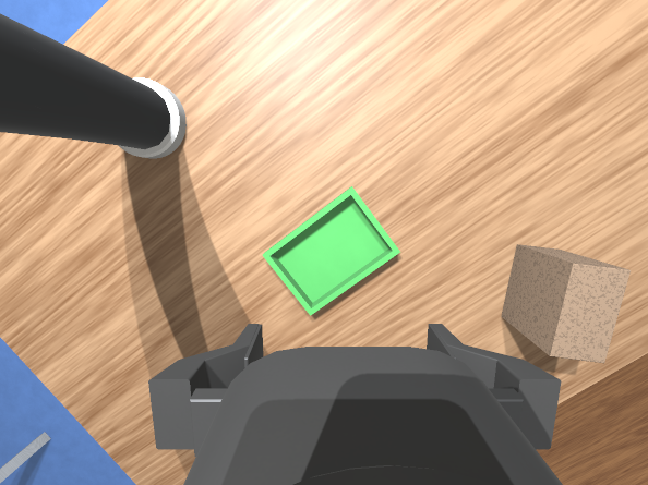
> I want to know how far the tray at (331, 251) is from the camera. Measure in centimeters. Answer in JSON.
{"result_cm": 40.8}
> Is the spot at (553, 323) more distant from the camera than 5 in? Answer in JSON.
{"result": true}
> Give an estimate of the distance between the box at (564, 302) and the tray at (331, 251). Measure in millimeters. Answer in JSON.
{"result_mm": 246}
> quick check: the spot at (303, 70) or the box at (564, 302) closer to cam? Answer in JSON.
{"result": "box at (564, 302)"}
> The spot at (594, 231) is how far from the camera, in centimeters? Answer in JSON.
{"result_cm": 39.2}
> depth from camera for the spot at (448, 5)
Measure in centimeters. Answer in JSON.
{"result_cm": 35.5}
